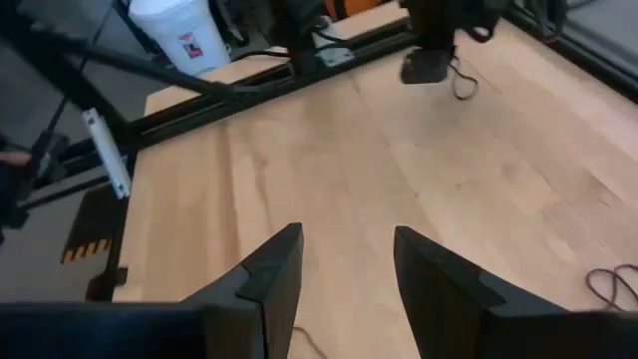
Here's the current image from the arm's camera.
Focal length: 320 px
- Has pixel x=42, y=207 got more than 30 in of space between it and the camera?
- yes
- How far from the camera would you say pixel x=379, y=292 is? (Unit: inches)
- 13.5 in
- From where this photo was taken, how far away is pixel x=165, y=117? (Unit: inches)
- 24.6 in
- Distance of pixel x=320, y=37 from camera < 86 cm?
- yes
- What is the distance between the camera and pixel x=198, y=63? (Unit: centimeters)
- 220.5 cm
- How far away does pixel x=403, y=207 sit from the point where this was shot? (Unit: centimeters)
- 39.9 cm
